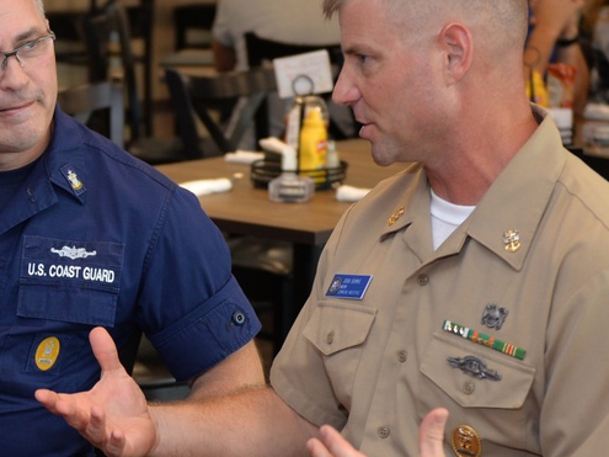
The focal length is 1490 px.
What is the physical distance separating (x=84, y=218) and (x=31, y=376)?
26cm

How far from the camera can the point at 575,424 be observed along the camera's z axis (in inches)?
68.0

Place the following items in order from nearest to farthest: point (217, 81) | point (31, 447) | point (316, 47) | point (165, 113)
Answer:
1. point (31, 447)
2. point (217, 81)
3. point (316, 47)
4. point (165, 113)

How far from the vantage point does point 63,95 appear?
3.68 metres

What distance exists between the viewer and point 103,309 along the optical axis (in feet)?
7.60

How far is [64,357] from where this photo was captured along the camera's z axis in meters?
2.31

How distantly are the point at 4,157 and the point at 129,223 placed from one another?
0.80 ft

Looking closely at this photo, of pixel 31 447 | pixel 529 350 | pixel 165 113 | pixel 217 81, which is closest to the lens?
pixel 529 350

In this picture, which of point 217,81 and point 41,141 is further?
point 217,81

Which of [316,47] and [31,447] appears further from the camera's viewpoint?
[316,47]

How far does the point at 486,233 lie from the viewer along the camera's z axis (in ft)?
6.07

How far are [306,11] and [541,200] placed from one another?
3.45 metres

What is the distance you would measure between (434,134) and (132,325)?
0.71 meters

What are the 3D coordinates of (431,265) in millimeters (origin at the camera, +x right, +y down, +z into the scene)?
(160, 47, 1904)

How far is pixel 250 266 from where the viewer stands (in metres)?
3.79

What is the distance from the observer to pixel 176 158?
17.4 feet

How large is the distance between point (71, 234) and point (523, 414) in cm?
84

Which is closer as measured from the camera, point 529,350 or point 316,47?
point 529,350

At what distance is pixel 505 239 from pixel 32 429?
2.77 ft

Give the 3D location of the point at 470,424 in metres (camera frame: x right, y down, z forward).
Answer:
(0.20, 0.24, 1.83)

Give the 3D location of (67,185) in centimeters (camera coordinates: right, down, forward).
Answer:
(-37, -7, 235)

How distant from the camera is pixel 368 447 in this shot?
1.90 m

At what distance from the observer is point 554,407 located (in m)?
1.76
